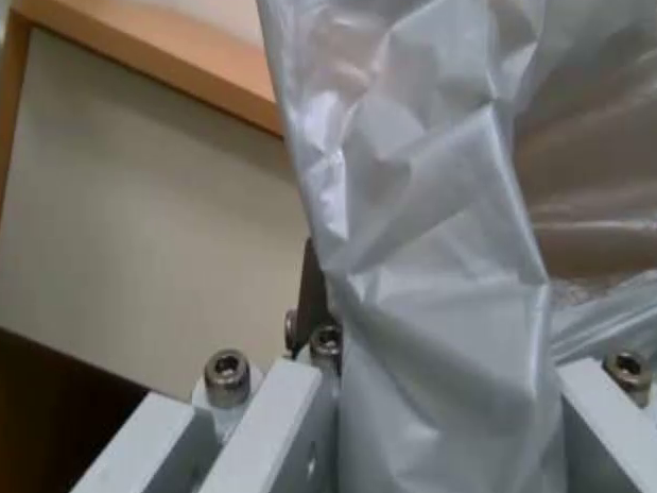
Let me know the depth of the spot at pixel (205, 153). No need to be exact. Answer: around 31 cm
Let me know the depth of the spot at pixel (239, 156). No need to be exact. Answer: around 31 cm
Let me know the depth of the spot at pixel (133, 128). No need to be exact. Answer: around 31 cm
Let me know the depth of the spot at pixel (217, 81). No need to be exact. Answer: around 29 cm
